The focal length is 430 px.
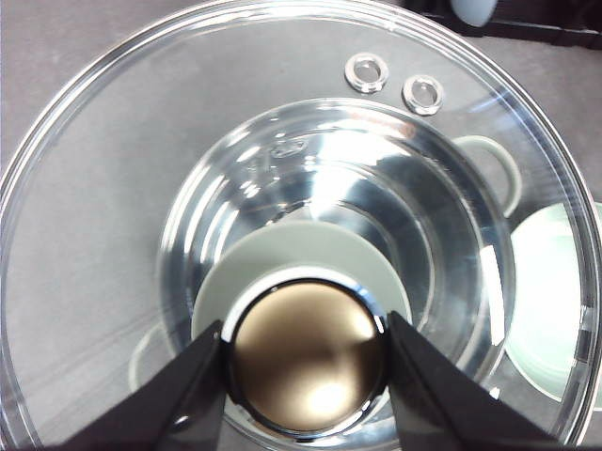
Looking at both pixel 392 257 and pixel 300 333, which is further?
pixel 392 257

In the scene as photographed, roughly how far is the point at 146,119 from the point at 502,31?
0.40m

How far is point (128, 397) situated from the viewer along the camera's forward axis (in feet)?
0.23

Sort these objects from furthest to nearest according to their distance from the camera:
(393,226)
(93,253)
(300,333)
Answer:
(93,253)
(393,226)
(300,333)

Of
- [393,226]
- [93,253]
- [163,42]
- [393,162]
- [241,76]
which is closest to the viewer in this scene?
[163,42]

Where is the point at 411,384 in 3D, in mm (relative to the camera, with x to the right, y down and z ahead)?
(19, 30, 81)

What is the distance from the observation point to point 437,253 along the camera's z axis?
0.35 metres

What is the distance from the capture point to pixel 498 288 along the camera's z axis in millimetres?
304

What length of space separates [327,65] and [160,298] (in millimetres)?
306

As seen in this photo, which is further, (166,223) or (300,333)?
(166,223)

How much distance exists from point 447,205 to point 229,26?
21.7 cm

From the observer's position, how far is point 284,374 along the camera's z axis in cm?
8.9

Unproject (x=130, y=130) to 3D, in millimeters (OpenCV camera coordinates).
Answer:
(-183, -95, 429)

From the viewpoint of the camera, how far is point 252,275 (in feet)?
0.37

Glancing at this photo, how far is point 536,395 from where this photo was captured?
0.43m

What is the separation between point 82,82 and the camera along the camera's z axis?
0.16 meters

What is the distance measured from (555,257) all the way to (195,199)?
37.1 cm

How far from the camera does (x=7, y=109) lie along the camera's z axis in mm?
422

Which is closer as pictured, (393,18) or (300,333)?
(300,333)

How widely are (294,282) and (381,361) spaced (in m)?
0.03

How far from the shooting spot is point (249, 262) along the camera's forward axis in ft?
0.38

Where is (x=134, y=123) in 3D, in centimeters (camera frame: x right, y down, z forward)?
(-17.8, -10.2, 43.0)

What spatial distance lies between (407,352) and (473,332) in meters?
0.25
